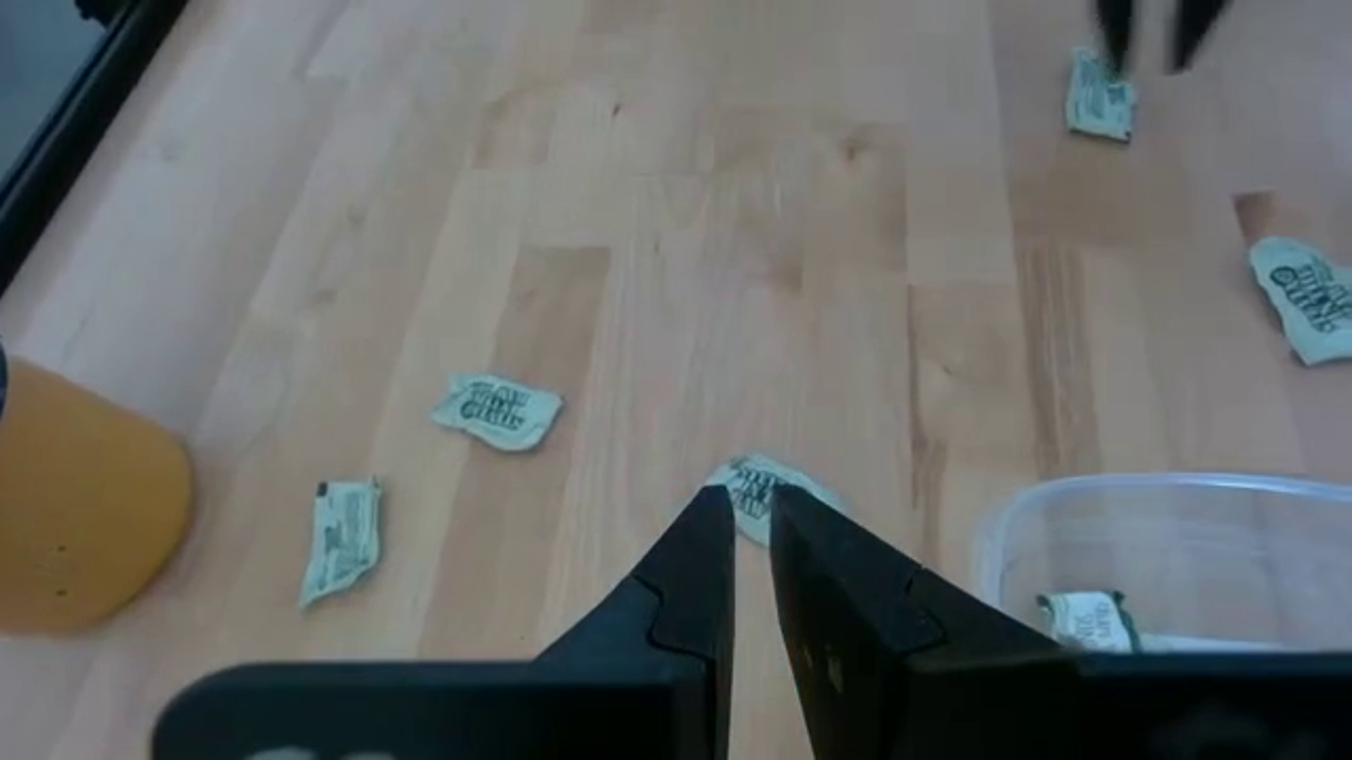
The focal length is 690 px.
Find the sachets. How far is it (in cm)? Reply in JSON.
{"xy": [497, 412], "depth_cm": 30.7}
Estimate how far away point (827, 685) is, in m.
0.078
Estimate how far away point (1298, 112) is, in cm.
32.1
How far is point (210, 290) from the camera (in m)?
0.366
